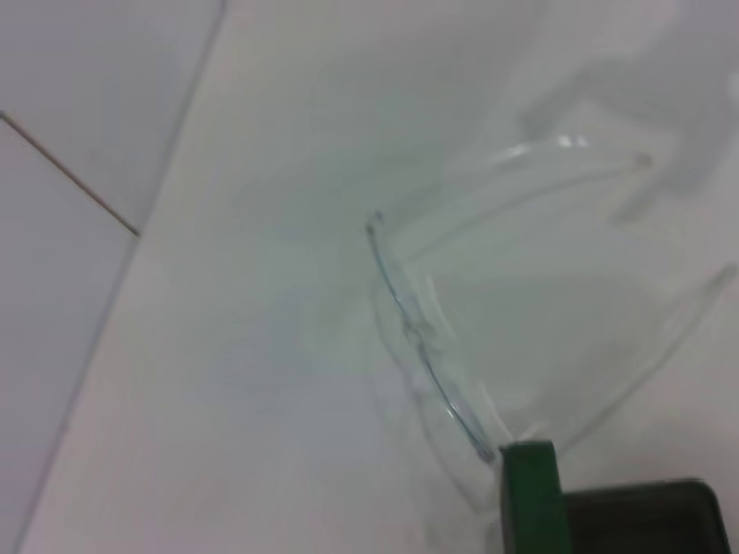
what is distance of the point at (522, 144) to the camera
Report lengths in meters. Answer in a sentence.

The point at (522, 144) lies at roughly 0.400 m from the camera.

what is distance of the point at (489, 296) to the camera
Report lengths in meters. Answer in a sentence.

The point at (489, 296) lies at roughly 0.360 m from the camera.

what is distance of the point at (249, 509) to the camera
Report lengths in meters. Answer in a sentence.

The point at (249, 509) lies at roughly 0.353 m from the camera.

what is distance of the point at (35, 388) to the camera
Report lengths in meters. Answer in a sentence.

The point at (35, 388) lies at roughly 0.405 m from the camera.

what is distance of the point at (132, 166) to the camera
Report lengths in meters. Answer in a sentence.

The point at (132, 166) lies at roughly 0.478 m from the camera.

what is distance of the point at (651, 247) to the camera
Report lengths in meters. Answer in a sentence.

The point at (651, 247) lies at roughly 0.338 m from the camera.

